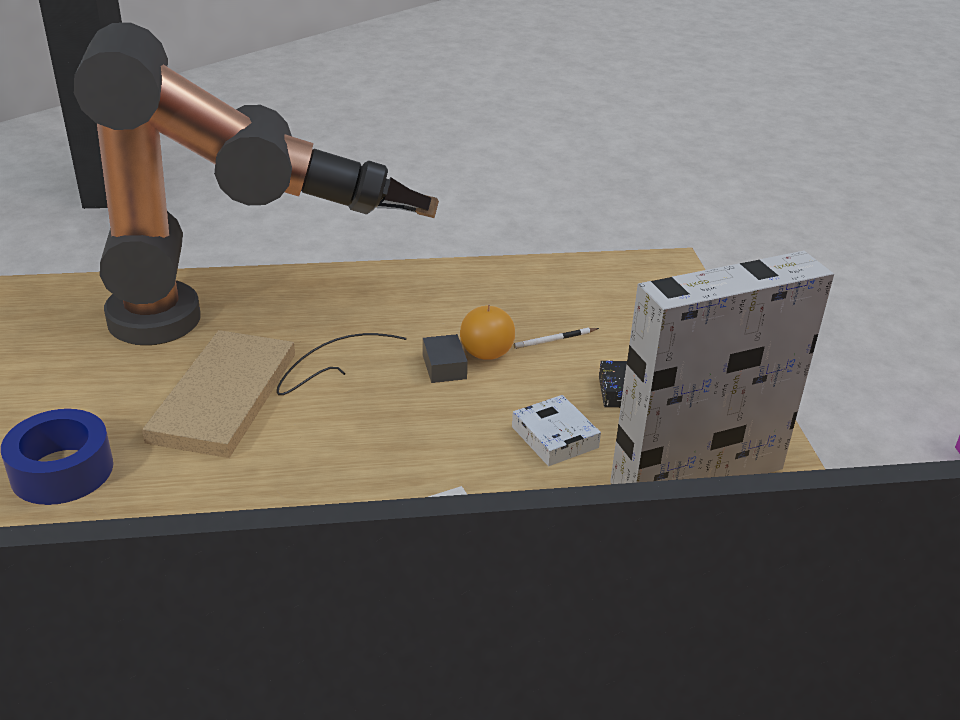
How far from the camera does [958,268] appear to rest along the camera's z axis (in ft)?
9.786

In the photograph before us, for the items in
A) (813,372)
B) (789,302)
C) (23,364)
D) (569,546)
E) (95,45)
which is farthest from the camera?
(813,372)

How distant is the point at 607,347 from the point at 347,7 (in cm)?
342.3

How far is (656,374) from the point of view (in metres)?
1.099

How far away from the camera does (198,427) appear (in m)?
1.274

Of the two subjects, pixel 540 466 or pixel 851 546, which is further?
pixel 540 466

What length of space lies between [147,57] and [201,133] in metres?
0.111

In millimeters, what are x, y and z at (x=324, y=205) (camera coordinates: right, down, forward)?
(-469, -465, 3172)

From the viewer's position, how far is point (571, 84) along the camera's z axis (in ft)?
13.272

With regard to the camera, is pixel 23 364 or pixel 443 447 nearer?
pixel 443 447

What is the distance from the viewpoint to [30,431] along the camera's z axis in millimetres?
1225

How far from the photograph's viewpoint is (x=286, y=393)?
1368 mm

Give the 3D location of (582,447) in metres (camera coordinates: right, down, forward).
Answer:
(0.125, 0.107, 1.284)

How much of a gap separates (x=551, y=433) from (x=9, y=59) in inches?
117.99

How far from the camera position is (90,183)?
10.039 feet

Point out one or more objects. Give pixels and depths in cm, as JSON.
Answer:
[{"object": "pen", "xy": [553, 337], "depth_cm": 148.4}]

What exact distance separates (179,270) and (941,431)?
5.619 feet

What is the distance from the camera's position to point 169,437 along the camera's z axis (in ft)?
4.152
